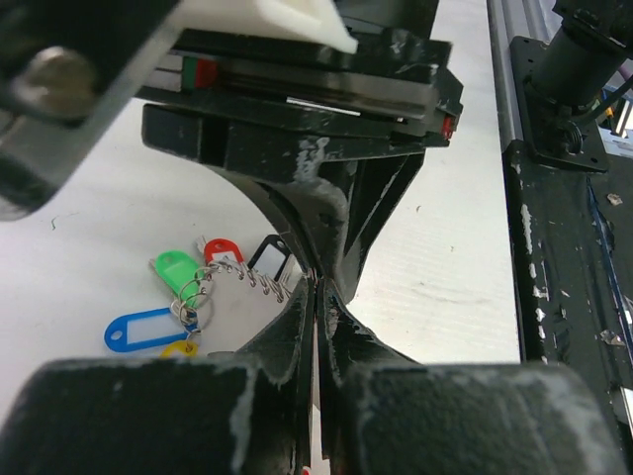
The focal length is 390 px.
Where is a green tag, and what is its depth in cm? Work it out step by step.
Location: (174, 266)
Edge pixels: (167, 283), (193, 260)
Size in the image = √((193 − 167)² + (283 − 260)²) = 35 px
True size ≈ 2.1 cm
Depth = focal length × true size / size in the image = 390 × 2.1 / 35 = 23.4 cm
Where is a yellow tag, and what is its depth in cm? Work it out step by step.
Location: (183, 348)
Edge pixels: (164, 349), (197, 348)
Size in the image = √((197 − 164)² + (349 − 348)²) = 33 px
True size ≈ 1.8 cm
Depth = focal length × true size / size in the image = 390 × 1.8 / 33 = 21.3 cm
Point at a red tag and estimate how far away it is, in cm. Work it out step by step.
Location: (219, 249)
Edge pixels: (204, 250), (239, 250)
Size in the image = 239 − 204 = 35 px
True size ≈ 2.2 cm
Depth = focal length × true size / size in the image = 390 × 2.2 / 35 = 24.5 cm
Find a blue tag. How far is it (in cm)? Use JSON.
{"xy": [117, 332], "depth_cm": 21.3}
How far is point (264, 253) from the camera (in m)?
0.253
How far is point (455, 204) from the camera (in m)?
0.300
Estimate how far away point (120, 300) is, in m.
0.224
